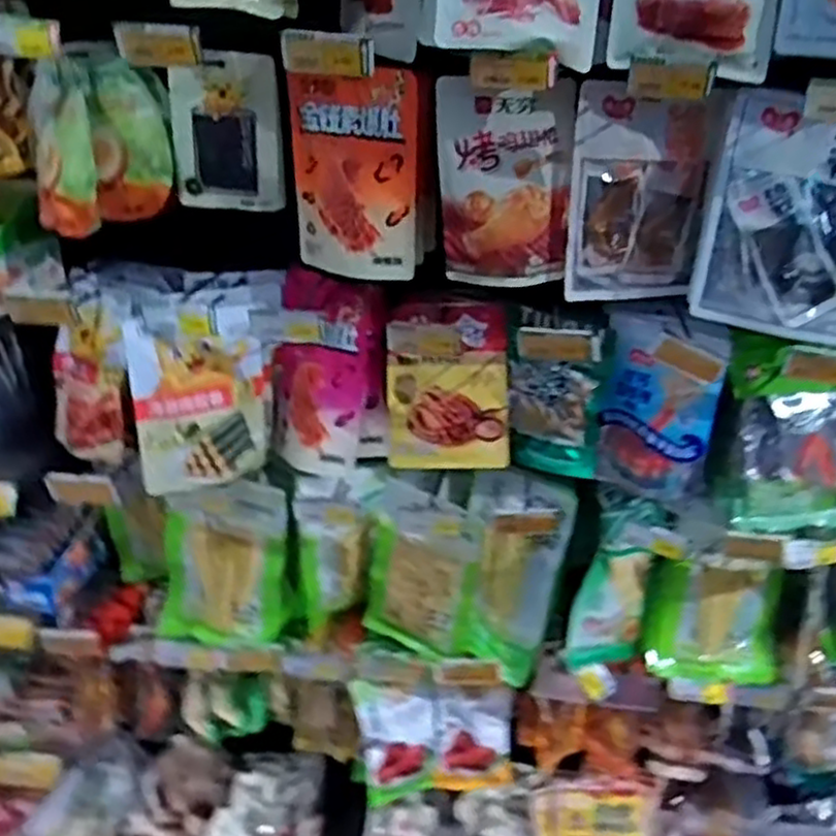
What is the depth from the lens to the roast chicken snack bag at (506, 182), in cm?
91.7
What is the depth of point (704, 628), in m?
1.018
